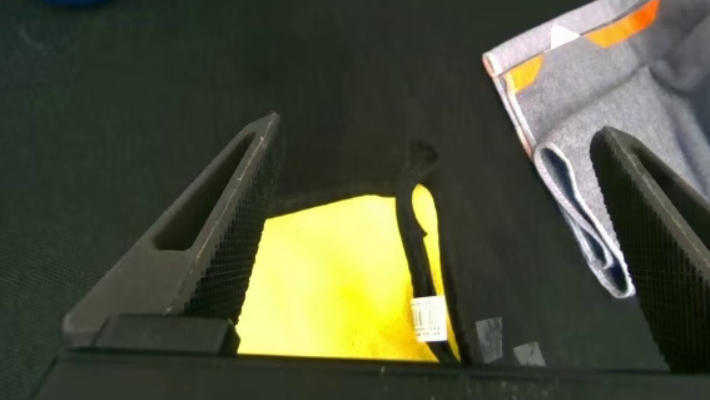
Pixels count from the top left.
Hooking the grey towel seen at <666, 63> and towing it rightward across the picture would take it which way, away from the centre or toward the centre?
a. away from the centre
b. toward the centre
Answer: a. away from the centre
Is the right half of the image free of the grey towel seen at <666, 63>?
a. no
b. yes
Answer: a. no
